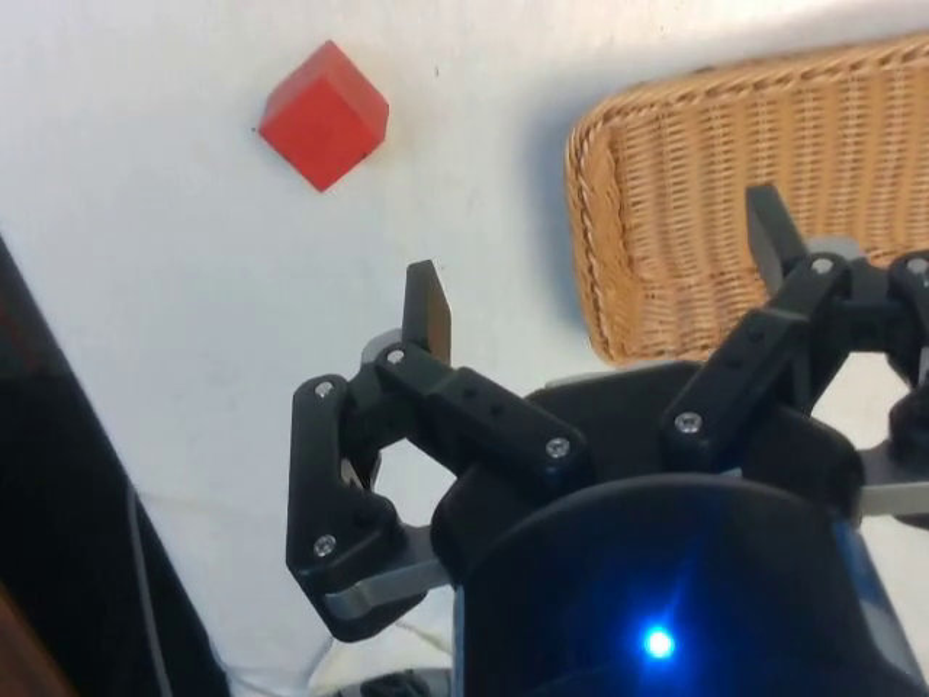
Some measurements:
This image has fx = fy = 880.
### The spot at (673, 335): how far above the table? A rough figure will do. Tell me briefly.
It's 4 centimetres up.

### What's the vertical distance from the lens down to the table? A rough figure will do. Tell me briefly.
The camera is at 49 centimetres.

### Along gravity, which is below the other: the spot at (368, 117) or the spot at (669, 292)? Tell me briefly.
It's the spot at (669, 292).

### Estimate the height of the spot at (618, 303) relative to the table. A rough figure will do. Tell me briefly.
Its height is 3 centimetres.

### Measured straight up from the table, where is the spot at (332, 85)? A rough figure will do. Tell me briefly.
It's 5 centimetres up.

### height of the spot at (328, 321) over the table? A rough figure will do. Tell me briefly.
Its height is 0 centimetres.

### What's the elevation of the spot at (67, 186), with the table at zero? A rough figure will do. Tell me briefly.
Its height is 0 centimetres.

